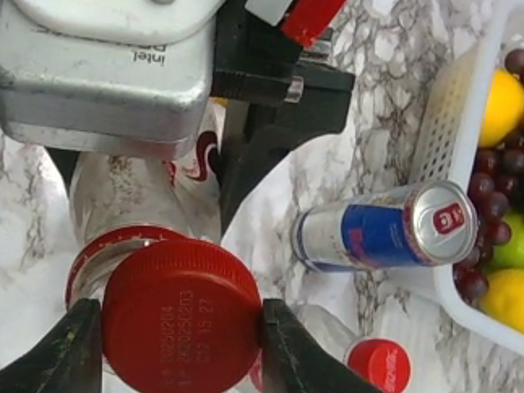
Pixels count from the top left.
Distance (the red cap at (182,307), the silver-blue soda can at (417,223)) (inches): 11
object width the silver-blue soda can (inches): 2
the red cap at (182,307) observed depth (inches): 6
